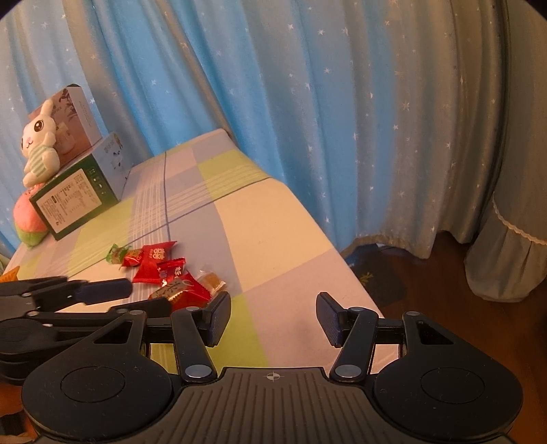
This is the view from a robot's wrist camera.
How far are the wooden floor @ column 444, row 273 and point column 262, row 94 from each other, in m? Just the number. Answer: 1.068
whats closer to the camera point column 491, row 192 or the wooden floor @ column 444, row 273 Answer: point column 491, row 192
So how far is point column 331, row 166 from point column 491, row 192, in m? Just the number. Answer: 0.727
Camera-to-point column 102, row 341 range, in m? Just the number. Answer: 0.065
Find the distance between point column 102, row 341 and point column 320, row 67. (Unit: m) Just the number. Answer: 0.781
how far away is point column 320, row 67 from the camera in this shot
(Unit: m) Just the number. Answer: 0.613
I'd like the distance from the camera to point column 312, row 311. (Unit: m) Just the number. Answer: 0.206
